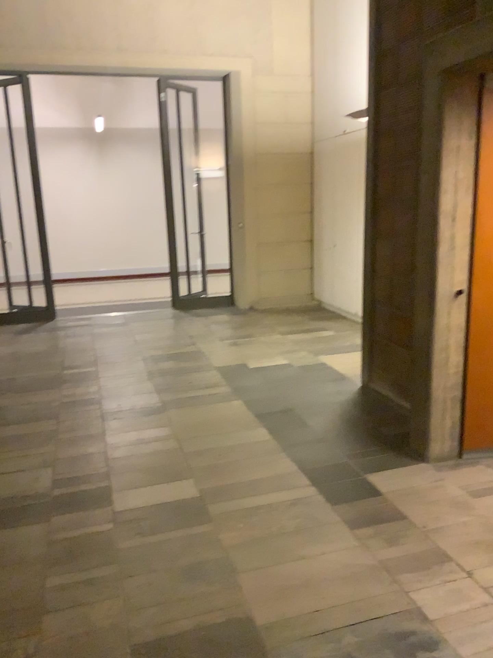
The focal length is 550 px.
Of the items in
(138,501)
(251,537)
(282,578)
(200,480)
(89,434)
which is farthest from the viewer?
(89,434)

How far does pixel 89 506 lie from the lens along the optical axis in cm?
278

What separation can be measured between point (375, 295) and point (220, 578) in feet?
8.25

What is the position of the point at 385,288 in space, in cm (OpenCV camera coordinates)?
(103, -25, 402)

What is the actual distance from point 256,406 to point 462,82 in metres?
2.47

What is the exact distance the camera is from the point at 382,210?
3.91 metres

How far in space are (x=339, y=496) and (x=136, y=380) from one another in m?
2.36

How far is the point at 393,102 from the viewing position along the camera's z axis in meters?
3.68

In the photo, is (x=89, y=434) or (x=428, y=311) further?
(x=89, y=434)

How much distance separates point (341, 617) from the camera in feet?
6.56

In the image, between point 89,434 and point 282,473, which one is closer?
point 282,473

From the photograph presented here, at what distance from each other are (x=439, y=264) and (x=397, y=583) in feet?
5.26

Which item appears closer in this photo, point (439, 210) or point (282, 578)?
point (282, 578)

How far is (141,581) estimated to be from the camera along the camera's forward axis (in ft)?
7.26

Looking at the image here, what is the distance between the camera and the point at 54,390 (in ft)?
14.6

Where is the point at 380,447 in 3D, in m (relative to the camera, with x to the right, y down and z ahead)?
(0.83, 0.77, 3.36)

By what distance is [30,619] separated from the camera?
2.03 m

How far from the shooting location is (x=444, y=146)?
281 cm

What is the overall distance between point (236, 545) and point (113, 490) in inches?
32.9

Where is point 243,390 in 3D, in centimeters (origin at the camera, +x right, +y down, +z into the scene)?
(-1, 55, 438)

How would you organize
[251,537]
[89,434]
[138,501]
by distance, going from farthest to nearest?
1. [89,434]
2. [138,501]
3. [251,537]

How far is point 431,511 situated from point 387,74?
2804 mm

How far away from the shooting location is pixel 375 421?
3.73 metres
